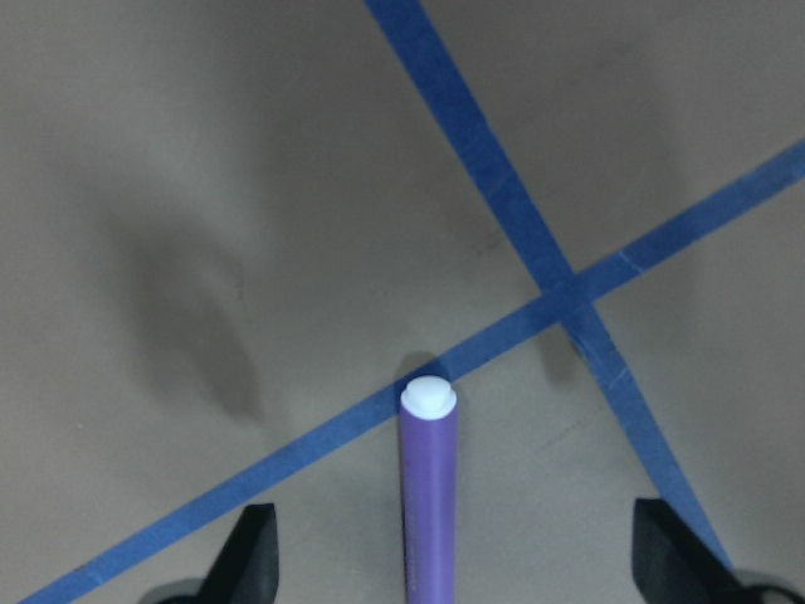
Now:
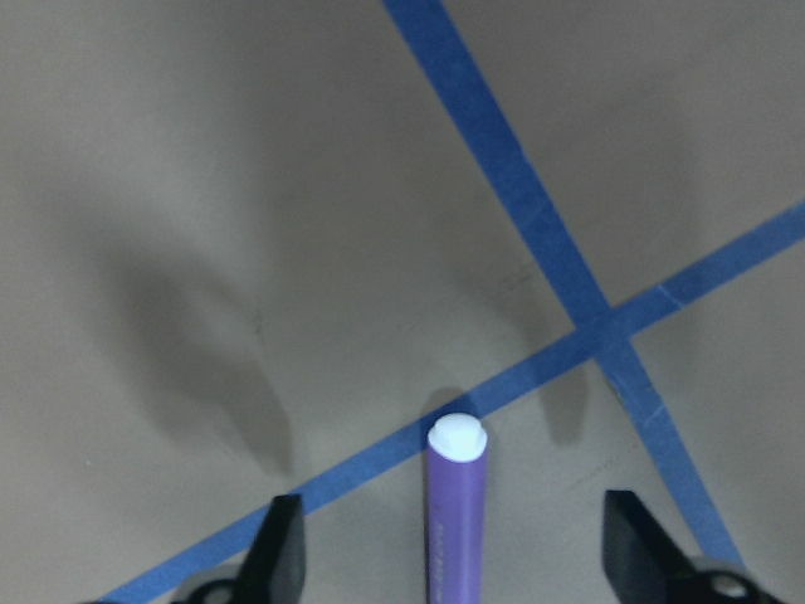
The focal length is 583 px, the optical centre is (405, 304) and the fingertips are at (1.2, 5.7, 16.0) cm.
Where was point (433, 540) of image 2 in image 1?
[408, 499]
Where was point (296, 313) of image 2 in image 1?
[276, 280]
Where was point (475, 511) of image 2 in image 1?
[447, 471]
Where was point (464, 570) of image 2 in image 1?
[437, 531]
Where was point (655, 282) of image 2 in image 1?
[616, 249]
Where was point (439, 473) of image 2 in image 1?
[412, 437]
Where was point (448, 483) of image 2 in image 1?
[421, 447]
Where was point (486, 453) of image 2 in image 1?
[457, 416]
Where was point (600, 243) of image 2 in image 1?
[563, 211]
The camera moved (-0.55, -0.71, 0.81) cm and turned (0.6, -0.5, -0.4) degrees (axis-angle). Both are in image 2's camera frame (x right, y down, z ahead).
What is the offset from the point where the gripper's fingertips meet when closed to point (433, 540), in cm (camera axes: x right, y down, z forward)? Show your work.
Match in image 1: (408, 499)
Lens distortion: small
With the camera's turn undone = (408, 499) rotated by (-0.6, 0.5, 0.4) degrees = (412, 506)
Parallax in y = 506 − 540 = -34 px
Pixels from centre = 506 − 304 = 202 px
Depth = (focal length × move down − pixels from centre × move ahead) ÷ parallax = (583 × (-0.71) − 202 × 0.81) ÷ (-34) = (-413.93 − 163.62) ÷ (-34) = -577.55 ÷ (-34) = 17.0 cm
Right of the camera = (x − centre x) × depth ÷ focal length = (433 − 405) × 17.0 ÷ 583 = 0.8 cm
Down from the camera = (y − centre y) × depth ÷ focal length = (540 − 304) × 17.0 ÷ 583 = 6.9 cm
From the fingertips = (right, down, depth) − fingertips = (0.8, 6.9, 17.0) − (1.2, 5.7, 16.0) = (-0.4, 1.2, 1.0) cm
Is that point where the fingertips would close? maybe
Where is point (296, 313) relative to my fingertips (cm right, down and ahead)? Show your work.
Match in image 1: (276, 280)
Lens distortion: small
With the camera's turn undone = (276, 280) rotated by (-0.6, 0.5, 0.4) degrees = (282, 285)
Parallax in y = 285 − 313 = -28 px
Pixels from centre = 285 − 304 = -19 px
Depth = (focal length × move down − pixels from centre × move ahead) ÷ parallax = (583 × (-0.71) − (-19) × 0.81) ÷ (-28) = (-413.93 − (-15.39)) ÷ (-28) = -398.54 ÷ (-28) = 14.2 cm
Right of the camera = (x − centre x) × depth ÷ focal length = (296 − 405) × 14.2 ÷ 583 = -2.7 cm
Down from the camera = (y − centre y) × depth ÷ focal length = (313 − 304) × 14.2 ÷ 583 = 0.2 cm
From the fingertips = (right, down, depth) − fingertips = (-2.7, 0.2, 14.2) − (1.2, 5.7, 16.0) = (-3.9, -5.5, -1.8) cm
Is that point where the fingertips would close? no
